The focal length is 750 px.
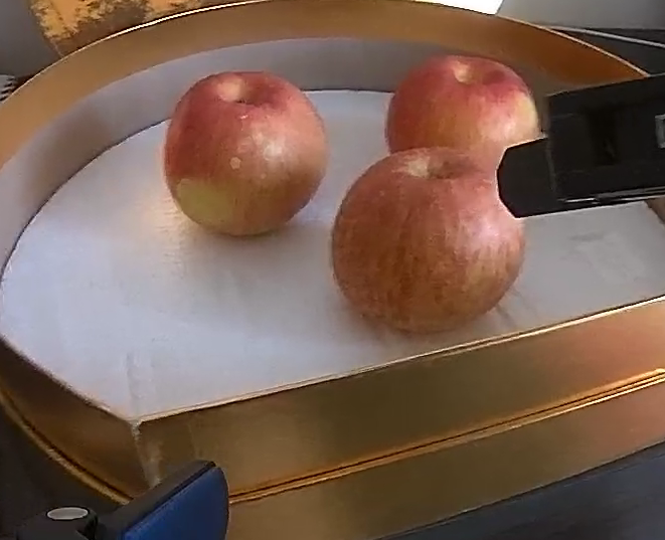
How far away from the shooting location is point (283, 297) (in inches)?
13.30

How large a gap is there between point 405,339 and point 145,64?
0.785ft

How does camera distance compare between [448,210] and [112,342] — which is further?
[112,342]

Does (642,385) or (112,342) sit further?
(112,342)

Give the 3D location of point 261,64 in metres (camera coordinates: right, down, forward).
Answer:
(-0.049, -0.131, 0.471)

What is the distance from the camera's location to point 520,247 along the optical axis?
0.969 ft

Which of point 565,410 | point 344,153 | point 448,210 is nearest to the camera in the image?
point 565,410

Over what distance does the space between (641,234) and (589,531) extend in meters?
0.17

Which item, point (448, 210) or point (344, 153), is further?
point (344, 153)

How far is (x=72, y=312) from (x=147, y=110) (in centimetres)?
16.5

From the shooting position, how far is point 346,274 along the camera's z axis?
0.986 feet

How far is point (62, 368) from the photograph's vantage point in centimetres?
30.1

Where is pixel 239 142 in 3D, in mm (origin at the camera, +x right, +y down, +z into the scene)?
(-42, -56, 326)

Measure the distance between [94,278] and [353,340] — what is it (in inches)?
5.10

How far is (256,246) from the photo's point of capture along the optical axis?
1.197ft

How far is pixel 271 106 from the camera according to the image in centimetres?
33.8

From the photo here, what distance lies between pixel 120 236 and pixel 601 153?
0.29 m

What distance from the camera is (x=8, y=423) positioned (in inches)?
11.49

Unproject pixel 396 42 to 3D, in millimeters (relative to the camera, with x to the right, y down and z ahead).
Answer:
(39, -148, 472)

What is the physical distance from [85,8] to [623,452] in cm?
40.8

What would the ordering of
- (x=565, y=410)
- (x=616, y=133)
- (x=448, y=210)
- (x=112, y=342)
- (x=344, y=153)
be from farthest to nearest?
1. (x=344, y=153)
2. (x=112, y=342)
3. (x=448, y=210)
4. (x=565, y=410)
5. (x=616, y=133)

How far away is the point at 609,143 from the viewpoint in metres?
0.12

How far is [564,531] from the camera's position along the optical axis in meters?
0.28
